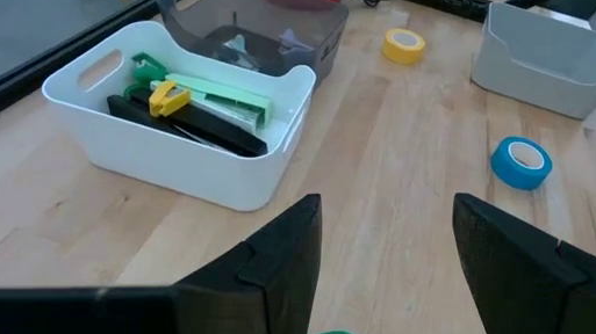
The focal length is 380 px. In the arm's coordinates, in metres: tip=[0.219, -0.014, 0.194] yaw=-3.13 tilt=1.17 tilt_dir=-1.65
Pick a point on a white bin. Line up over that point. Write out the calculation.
White bin: at (217, 176)
Where the gripper would land: below the image
Gap right in the image: about -0.085 m
Gap up in the image: about 0.132 m
Image right, in the arm's axes = (cos(yaw), sin(yaw)) = (cos(-3.13), sin(-3.13)) = (-1.000, -0.012)
Image up, in the arm's axes = (-sin(yaw), cos(yaw)) = (0.012, -1.000)
Move = gap right * image right + gap up * image up = -0.085 * (-1.000, -0.012) + 0.132 * (0.012, -1.000) = (0.087, -0.131) m
Target = tip + move = (0.219, -0.014) + (0.087, -0.131) = (0.306, -0.145) m
Distance to move = sqrt(0.087^2 + (-0.131)^2) = 0.157 m
Lined up before the move (within 0.02 m)? 0.157 >= 0.02, so no
